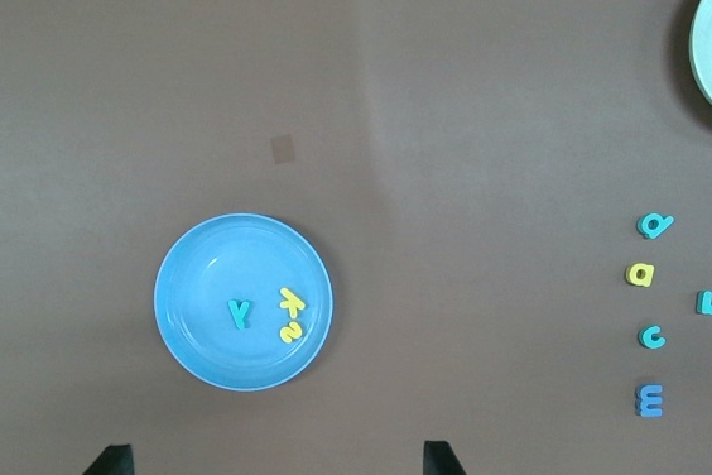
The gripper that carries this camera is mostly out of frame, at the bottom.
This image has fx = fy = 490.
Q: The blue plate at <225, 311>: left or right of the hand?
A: To line up with the blue plate at <225, 311>, the gripper must shift left.
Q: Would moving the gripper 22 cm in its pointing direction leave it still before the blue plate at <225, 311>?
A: yes
